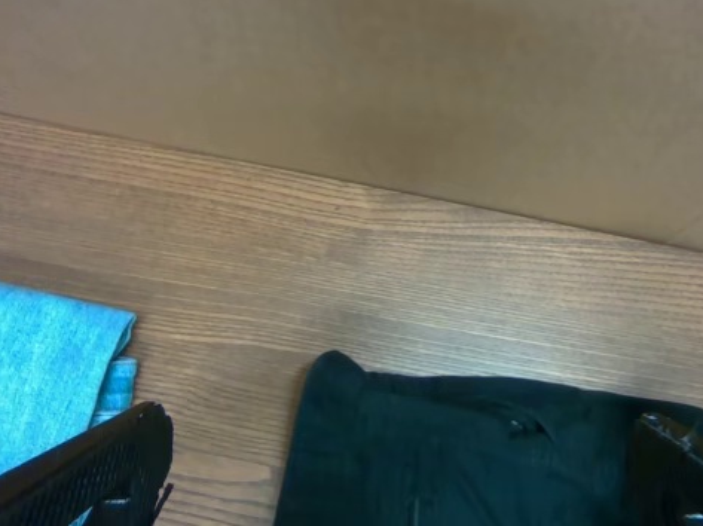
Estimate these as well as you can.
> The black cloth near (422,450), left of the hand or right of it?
right
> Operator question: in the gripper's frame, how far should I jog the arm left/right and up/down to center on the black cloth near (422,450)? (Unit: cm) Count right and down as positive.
2, 22
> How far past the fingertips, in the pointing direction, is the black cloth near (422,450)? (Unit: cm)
19
